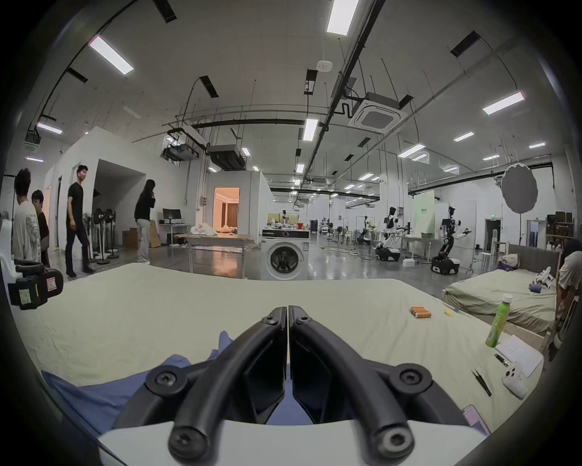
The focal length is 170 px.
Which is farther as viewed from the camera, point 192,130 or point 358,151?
point 358,151

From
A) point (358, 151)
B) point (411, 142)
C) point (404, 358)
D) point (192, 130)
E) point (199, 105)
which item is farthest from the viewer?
point (358, 151)

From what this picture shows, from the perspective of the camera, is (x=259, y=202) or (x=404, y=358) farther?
(x=259, y=202)

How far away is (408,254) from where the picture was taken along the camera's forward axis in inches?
204.92

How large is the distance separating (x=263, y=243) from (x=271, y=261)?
235 mm

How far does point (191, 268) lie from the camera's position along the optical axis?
6.969 ft

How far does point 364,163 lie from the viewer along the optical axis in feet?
25.638

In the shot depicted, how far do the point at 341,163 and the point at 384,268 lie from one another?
6.586 m

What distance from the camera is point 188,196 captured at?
19.334ft

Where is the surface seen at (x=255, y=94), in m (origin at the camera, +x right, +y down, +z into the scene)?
(-1.177, -4.597, 4.423)

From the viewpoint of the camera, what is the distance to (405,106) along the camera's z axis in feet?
12.897

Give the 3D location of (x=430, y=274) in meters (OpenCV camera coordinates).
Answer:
(3.000, 0.877, 2.845)

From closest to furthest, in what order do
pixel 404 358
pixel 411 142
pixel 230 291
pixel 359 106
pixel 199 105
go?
1. pixel 404 358
2. pixel 230 291
3. pixel 359 106
4. pixel 199 105
5. pixel 411 142

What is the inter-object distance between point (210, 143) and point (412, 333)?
7613 mm

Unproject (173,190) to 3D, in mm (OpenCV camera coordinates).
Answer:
(-4434, -1625, 5395)

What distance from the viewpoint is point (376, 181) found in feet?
25.994

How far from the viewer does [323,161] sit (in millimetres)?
8644

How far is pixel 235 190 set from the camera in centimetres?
699.1

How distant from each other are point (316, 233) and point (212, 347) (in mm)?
7534

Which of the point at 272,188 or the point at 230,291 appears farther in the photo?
the point at 272,188

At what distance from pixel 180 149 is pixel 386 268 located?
7195 millimetres

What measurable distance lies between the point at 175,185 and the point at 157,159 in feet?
4.418

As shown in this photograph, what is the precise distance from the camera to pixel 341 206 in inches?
312.88
